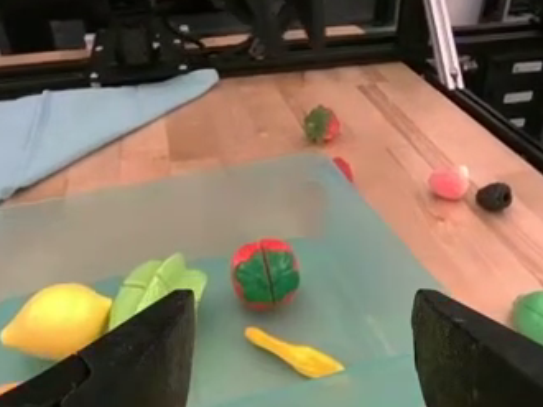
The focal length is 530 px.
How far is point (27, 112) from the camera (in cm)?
60.2
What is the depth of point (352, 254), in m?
0.356
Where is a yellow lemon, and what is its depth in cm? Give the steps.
Pixel: (58, 323)
Opposite edges: (29, 353), (91, 291)
Apparent span = √((91 - 29)² + (353 - 291)²) = 88 px
Physical span ≈ 4.8 cm
Depth = focal length × physical span / apparent span = 530 × 4.8 / 88 = 28.9 cm
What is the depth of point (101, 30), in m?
0.709
